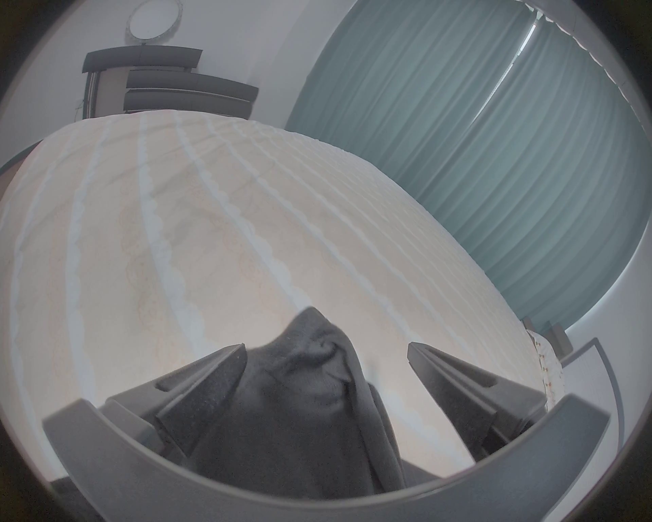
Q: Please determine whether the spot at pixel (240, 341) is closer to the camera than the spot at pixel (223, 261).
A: yep
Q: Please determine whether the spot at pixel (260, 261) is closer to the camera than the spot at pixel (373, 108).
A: yep
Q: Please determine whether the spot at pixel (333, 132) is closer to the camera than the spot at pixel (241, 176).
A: nope
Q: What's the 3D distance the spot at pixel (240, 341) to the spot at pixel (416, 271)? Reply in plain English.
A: Close to 27.6 centimeters.
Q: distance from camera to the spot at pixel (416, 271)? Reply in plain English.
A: 27.7 centimeters or so.
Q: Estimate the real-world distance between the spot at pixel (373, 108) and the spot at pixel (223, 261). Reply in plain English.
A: It's about 171.2 centimeters.
